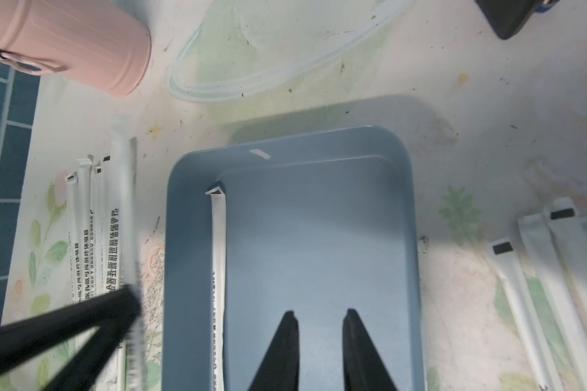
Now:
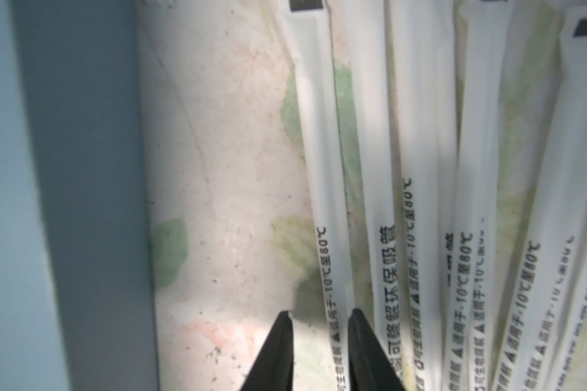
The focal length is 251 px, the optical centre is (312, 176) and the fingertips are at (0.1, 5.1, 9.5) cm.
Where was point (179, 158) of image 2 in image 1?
[432, 329]
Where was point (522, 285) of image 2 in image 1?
out of view
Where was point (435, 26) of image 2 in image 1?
out of view
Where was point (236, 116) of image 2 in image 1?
[465, 306]
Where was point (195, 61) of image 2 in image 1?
[438, 277]
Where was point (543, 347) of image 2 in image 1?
out of view
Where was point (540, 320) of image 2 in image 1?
out of view
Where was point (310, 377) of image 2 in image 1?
out of view
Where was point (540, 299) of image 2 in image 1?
out of view
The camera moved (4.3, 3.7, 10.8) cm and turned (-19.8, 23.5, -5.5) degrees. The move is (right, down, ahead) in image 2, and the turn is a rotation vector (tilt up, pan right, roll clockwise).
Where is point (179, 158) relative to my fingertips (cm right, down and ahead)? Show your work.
In image 1: (432, 329)
Lens distortion: small
Without the rotation = (432, 329) rotated by (19.8, -23.5, 5.5) degrees = (305, 223)
Parallax in x = 305 − 179 = 126 px
Pixels from centre = 305 − 312 = -7 px
Depth = (focal length × move right − pixels from centre × move ahead) ÷ parallax = (251 × 4.3 − (-7) × 10.8) ÷ 126 = (1079.3 − (-75.6)) ÷ 126 = 1154.9 ÷ 126 = 9.2 cm
Right of the camera = (x − centre x) × depth ÷ focal length = (179 − 312) × 9.2 ÷ 251 = -4.9 cm
Down from the camera = (y − centre y) × depth ÷ focal length = (158 − 176) × 9.2 ÷ 251 = -0.7 cm
Offset = (right, down, depth) − fingertips = (-4.9, -0.7, 9.2) − (0.1, 5.1, 9.5) = (-5.0, -5.8, -0.3) cm
Between the fingers? no
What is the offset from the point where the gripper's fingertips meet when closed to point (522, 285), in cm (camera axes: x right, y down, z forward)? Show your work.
In image 1: out of view, so can't triangulate
Depth ≈ 9.4 cm
Right of the camera ≈ 7.8 cm
Down from the camera ≈ 3.8 cm
Offset = (right, down, depth) − fingertips = (7.8, 3.8, 9.4) − (0.1, 5.1, 9.5) = (7.7, -1.3, -0.1) cm
Between the fingers? no
